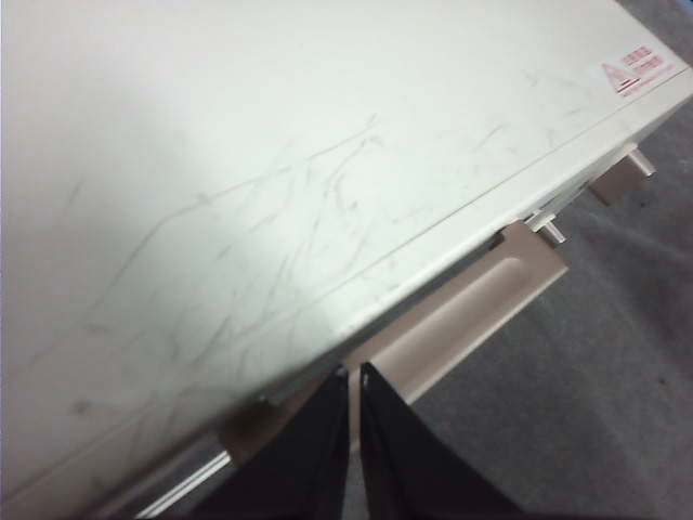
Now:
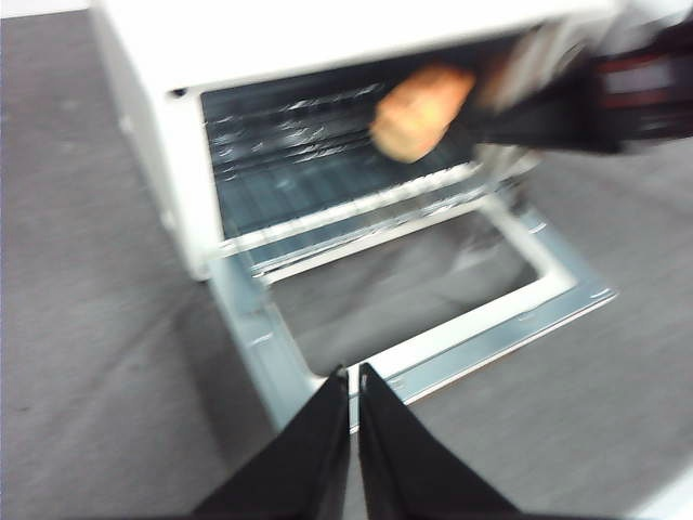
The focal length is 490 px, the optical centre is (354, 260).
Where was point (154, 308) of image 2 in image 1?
out of view
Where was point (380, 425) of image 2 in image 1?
on the gripper
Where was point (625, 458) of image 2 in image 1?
out of view
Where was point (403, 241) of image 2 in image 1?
hidden
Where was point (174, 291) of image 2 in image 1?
out of view
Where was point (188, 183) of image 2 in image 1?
out of view
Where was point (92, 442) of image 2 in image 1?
out of view
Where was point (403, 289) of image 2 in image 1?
hidden
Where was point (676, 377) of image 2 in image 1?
out of view
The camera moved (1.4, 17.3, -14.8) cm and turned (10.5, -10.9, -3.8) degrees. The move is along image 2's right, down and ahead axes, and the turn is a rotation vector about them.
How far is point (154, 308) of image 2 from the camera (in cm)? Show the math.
Same point in image 1: out of view, so can't triangulate
Estimated depth ~ 39.4 cm
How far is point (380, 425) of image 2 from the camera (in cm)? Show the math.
Same point in image 1: it moves with the camera, so can't triangulate
Estimated depth ~ 8.8 cm
